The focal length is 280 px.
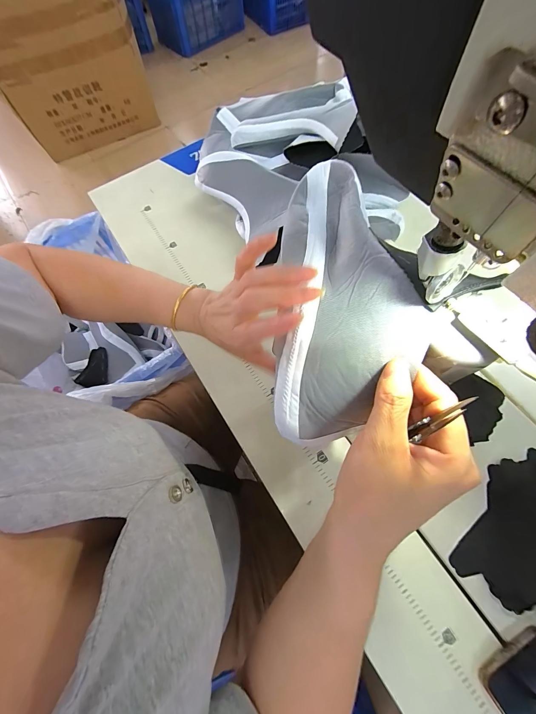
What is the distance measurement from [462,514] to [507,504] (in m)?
0.043

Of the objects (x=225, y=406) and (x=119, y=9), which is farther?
(x=119, y=9)

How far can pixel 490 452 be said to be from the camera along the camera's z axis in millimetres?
315

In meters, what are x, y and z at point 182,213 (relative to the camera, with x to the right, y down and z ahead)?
(-0.151, -0.254, 0.496)

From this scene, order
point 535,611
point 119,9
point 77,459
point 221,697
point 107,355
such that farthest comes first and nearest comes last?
1. point 119,9
2. point 107,355
3. point 535,611
4. point 221,697
5. point 77,459

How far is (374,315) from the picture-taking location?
0.207 meters

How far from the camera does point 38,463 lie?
0.561ft

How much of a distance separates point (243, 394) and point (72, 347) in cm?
57.4

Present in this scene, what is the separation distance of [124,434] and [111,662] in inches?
5.02

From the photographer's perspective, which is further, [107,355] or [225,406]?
[107,355]

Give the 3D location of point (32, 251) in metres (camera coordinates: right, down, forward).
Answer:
(-0.255, -0.114, 0.304)

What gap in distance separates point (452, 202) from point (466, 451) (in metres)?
0.129

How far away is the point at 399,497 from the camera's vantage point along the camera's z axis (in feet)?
0.511

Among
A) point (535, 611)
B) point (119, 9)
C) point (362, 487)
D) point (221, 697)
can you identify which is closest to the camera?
point (362, 487)

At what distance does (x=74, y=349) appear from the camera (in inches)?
28.02

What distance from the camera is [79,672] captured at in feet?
0.385

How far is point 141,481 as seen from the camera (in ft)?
0.639

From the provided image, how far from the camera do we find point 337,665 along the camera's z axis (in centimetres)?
19.0

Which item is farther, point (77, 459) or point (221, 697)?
point (221, 697)

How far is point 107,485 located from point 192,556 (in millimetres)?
79

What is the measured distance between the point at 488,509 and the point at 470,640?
122 mm

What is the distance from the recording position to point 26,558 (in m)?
0.150

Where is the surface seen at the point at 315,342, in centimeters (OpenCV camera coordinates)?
(3.6, -1.1, 21.6)
